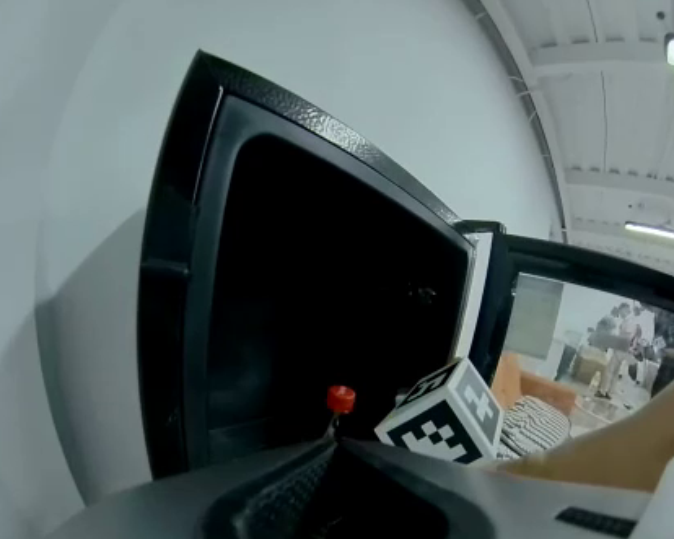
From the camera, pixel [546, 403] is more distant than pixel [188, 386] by 1142 millimeters.
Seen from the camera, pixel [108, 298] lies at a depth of 317 millimeters.
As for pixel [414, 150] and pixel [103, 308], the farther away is pixel [414, 150].
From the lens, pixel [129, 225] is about 340 millimeters away.
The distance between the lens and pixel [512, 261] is 296 millimeters.
